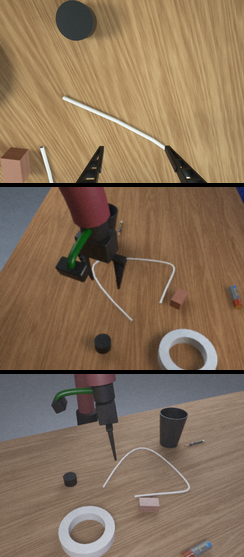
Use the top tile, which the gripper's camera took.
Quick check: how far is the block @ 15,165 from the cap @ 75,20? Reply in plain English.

The distance from the block @ 15,165 to the cap @ 75,20 is 20.8 cm.

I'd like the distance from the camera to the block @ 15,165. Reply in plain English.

Judging by eye, the block @ 15,165 is 22.5 cm from the camera.

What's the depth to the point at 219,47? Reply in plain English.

The distance between the lens and the point at 219,47 is 18.4 cm.

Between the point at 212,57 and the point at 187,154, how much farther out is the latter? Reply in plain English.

The point at 187,154 is farther from the camera than the point at 212,57 by 5.1 cm.

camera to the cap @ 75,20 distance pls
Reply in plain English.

The distance from the camera to the cap @ 75,20 is 15.4 cm.

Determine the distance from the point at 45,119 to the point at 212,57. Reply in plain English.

Straight-line distance, the point at 45,119 to the point at 212,57: 22.2 cm.

